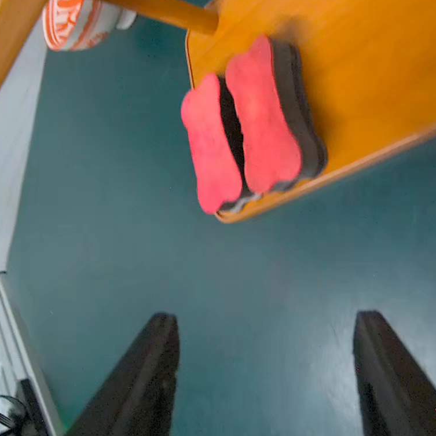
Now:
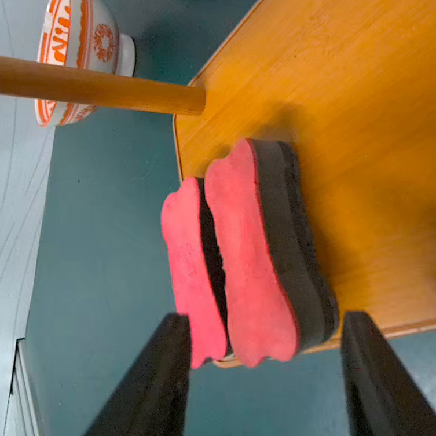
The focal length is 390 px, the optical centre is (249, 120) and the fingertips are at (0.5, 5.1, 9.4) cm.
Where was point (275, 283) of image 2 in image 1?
[286, 130]
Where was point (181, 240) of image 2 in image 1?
[200, 123]
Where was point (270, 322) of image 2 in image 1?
[281, 157]
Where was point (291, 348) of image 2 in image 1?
[296, 170]
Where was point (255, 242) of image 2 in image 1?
[270, 106]
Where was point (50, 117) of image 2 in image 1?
[62, 42]
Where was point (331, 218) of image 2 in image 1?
[324, 92]
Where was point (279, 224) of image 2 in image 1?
[287, 95]
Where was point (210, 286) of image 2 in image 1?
[229, 148]
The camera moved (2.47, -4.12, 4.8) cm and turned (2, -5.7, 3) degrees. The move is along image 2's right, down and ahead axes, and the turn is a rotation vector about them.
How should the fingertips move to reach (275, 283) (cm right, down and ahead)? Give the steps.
Match in image 1: (286, 130)
Lens distortion: small
Without the rotation = (286, 130) rotated by (-2, 5.7, -3) degrees = (327, 141)
Disparity in y = 141 − 283 = -142 px
Pixels from centre = 141 − 120 = 21 px
Depth = (focal length × move down − pixels from centre × move ahead) / disparity = (390 × (-4.12) − 21 × 4.8) / (-142) = (-1606.8 − 100.8) / (-142) = -1707.6 / (-142) = 12.0 cm
Right of the camera ≈ 0.8 cm
Down from the camera ≈ 4.7 cm
Offset = (right, down, depth) − fingertips = (0.8, 4.7, 12.0) − (0.5, 5.1, 9.4) = (0.3, -0.4, 2.6) cm
Is that point where the fingertips would close? no
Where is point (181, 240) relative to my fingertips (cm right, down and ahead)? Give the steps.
Match in image 1: (200, 123)
Lens distortion: small
Without the rotation = (200, 123) rotated by (-2, 5.7, -3) degrees = (240, 138)
Disparity in y = 138 − 240 = -102 px
Pixels from centre = 138 − 120 = 18 px
Depth = (focal length × move down − pixels from centre × move ahead) / disparity = (390 × (-4.12) − 18 × 4.8) / (-102) = (-1606.8 − 86.4) / (-102) = -1693.2 / (-102) = 16.6 cm
Right of the camera ≈ -2.9 cm
Down from the camera ≈ 4.8 cm
Offset = (right, down, depth) − fingertips = (-2.9, 4.8, 16.6) − (0.5, 5.1, 9.4) = (-3.4, -0.3, 7.2) cm
Is that point where the fingertips would close? no
